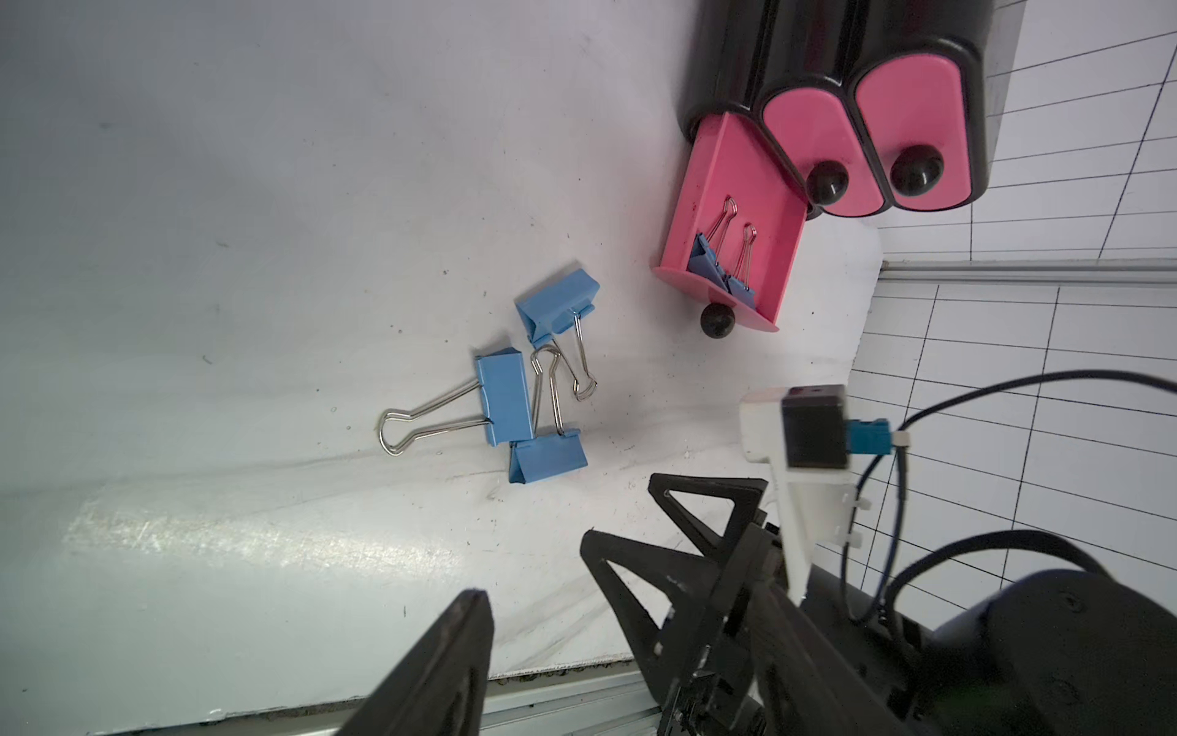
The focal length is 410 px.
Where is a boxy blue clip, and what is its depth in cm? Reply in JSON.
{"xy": [500, 379], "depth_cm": 23.7}
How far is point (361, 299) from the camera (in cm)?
19.1
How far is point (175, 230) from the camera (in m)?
0.146
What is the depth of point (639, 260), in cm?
32.3
